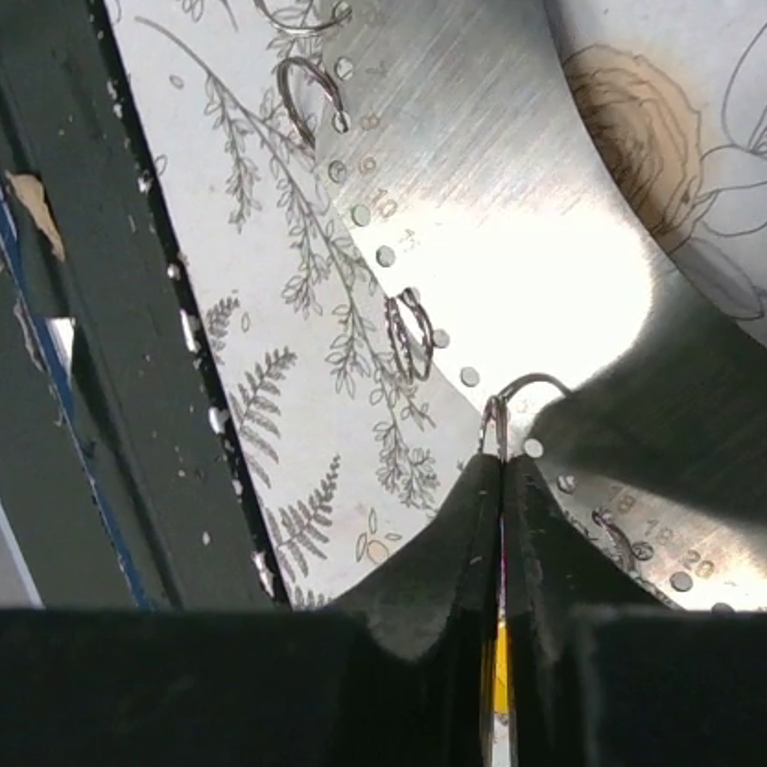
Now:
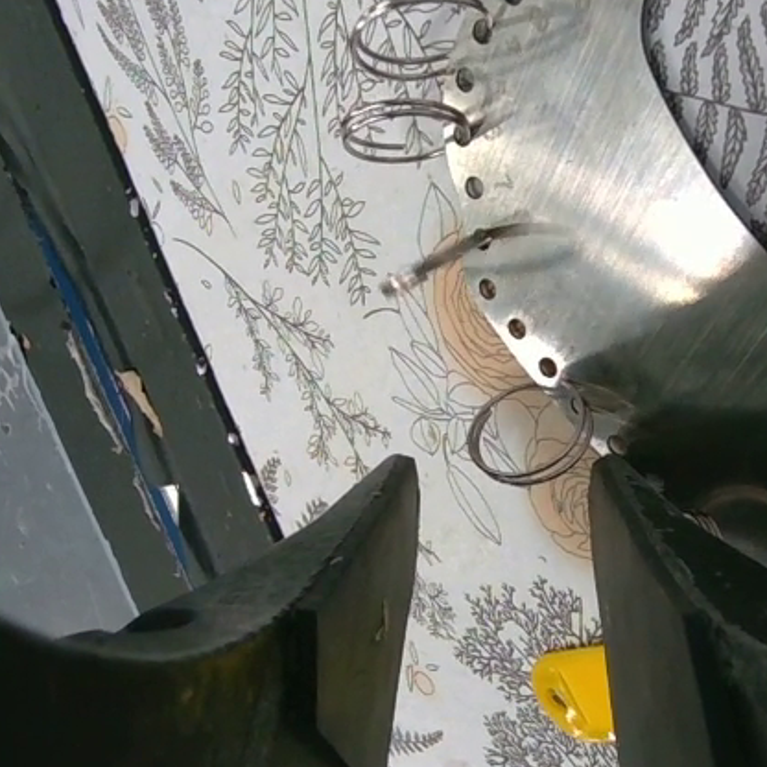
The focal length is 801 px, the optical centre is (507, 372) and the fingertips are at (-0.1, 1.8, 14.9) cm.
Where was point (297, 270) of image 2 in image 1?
[320, 82]
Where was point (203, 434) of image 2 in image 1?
[131, 261]
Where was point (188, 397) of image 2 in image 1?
[118, 215]
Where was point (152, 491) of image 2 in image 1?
[37, 323]
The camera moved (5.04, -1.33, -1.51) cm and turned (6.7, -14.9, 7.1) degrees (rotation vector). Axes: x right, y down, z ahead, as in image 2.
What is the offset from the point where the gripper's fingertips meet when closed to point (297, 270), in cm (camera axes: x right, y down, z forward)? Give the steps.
Match in image 1: (320, 82)
Lens distortion: small
With the camera's turn undone = (320, 82) rotated by (-6.7, 14.9, -7.1) degrees = (507, 202)
Shift in x = 507 - 297 = 210 px
Pixels from centre = 507 - 507 = 0 px
Depth = (focal length * move right - pixels from centre * move ahead) / shift = (801 * 5.04 - 0 * (-1.51)) / 210 = (4037.04 - 0) / 210 = 4037.04 / 210 = 19.2 cm
Right of the camera = (x - centre x) * depth / focal length = (297 - 507) * 19.2 / 801 = -5.0 cm
Down from the camera = (y - centre y) * depth / focal length = (270 - 372) * 19.2 / 801 = -2.4 cm
From the fingertips = (right, down, depth) - fingertips = (-5.0, -2.4, 19.2) - (-0.1, 1.8, 14.9) = (-4.9, -4.2, 4.3) cm
Would closing now pinch that exact spot? no
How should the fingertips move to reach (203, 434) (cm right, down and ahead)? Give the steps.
Match in image 1: (131, 261)
Lens distortion: small
With the camera's turn undone = (131, 261) rotated by (-6.7, 14.9, -7.1) degrees = (359, 392)
Shift in x = 359 - 203 = 156 px
Pixels from centre = 359 - 507 = -148 px
Depth = (focal length * move right - pixels from centre * move ahead) / shift = (801 * 5.04 - (-148) * (-1.51)) / 156 = (4037.04 - 223.48) / 156 = 3813.56 / 156 = 24.4 cm
Right of the camera = (x - centre x) * depth / focal length = (203 - 507) * 24.4 / 801 = -9.3 cm
Down from the camera = (y - centre y) * depth / focal length = (434 - 372) * 24.4 / 801 = 1.9 cm
From the fingertips = (right, down, depth) - fingertips = (-9.3, 1.9, 24.4) - (-0.1, 1.8, 14.9) = (-9.2, 0.1, 9.5) cm
Would closing now pinch that exact spot? no
